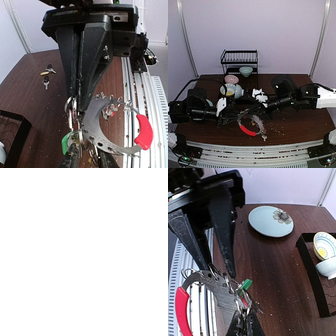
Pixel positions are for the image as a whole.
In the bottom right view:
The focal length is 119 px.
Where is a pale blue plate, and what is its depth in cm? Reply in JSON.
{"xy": [271, 220], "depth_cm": 49.8}
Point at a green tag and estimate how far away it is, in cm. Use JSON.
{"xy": [245, 285], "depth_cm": 10.3}
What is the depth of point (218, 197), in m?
0.096
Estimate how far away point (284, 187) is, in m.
0.585
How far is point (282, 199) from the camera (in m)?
0.649
